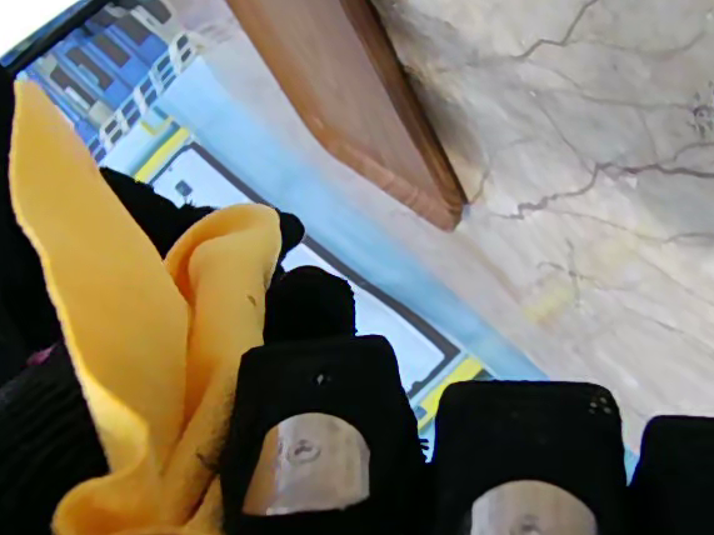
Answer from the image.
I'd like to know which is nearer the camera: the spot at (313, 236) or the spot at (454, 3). I'd say the spot at (454, 3).
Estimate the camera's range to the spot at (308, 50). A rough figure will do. Estimated at 428 mm.
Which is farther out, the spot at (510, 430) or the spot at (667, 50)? the spot at (667, 50)
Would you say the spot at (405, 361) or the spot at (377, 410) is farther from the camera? It would be the spot at (405, 361).
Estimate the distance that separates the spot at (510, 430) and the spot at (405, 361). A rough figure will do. Just about 514 mm.
